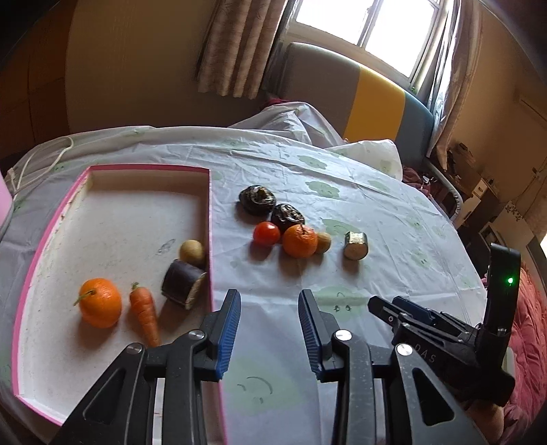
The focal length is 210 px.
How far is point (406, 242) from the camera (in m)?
0.33
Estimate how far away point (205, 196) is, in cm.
26.2
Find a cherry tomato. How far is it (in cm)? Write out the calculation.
Position in the image: (266, 233)
Edge pixels: (254, 229), (279, 238)
Span in pixels = sqrt((279 - 254)**2 + (238 - 229)**2) = 27 px
Real span ~ 3.0 cm
Depth = focal length * real span / span in pixels = 210 * 3.0 / 27 = 23.3 cm
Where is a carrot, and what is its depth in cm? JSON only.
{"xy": [143, 308], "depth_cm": 13.6}
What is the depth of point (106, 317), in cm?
11.6
